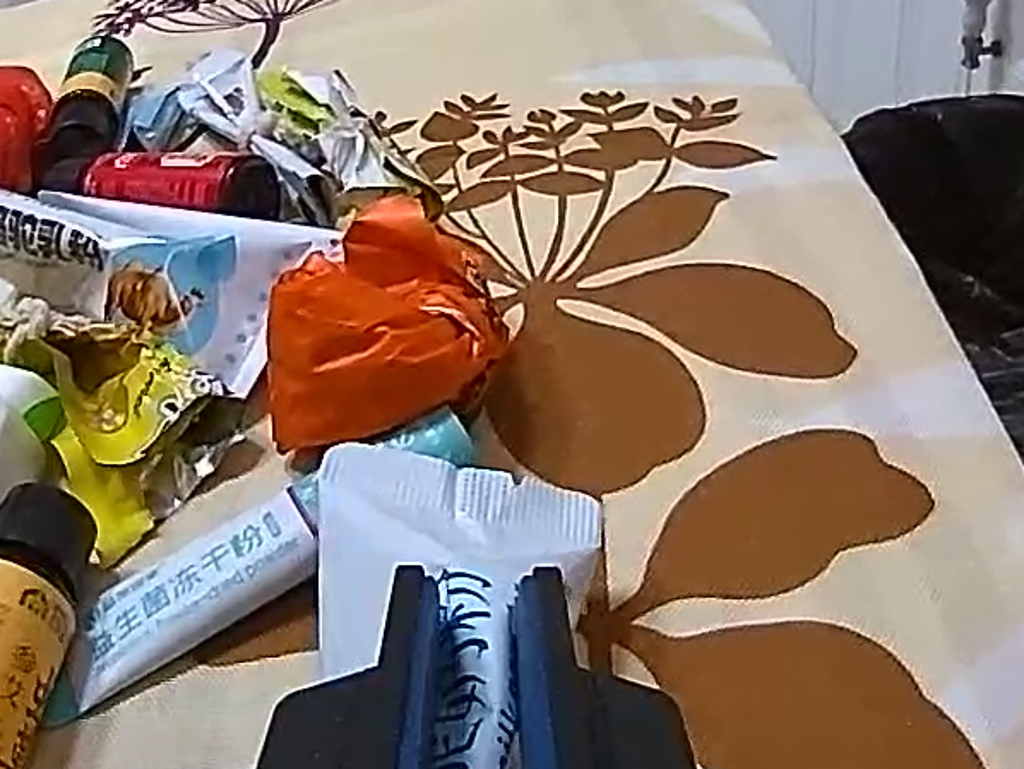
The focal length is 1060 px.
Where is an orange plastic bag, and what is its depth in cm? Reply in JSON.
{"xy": [386, 329], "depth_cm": 17.7}
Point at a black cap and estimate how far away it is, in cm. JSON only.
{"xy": [43, 523], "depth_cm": 17.4}
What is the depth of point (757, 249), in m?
0.24
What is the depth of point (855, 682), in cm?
14.8
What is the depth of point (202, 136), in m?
0.32
